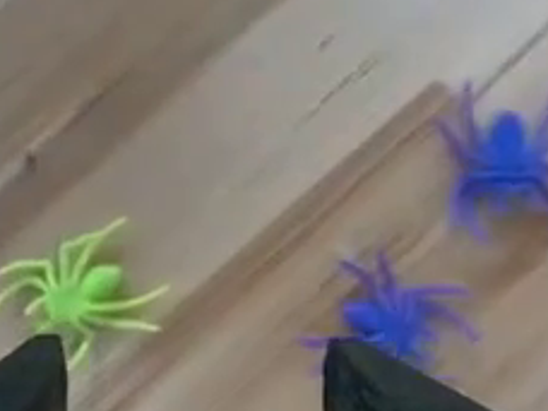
lens-to-point at [140, 167] distance - 15.5 cm.
distance camera to the point at [121, 359] - 15.9 cm.
range the point at [140, 167] to the point at [34, 171] - 2.1 cm.
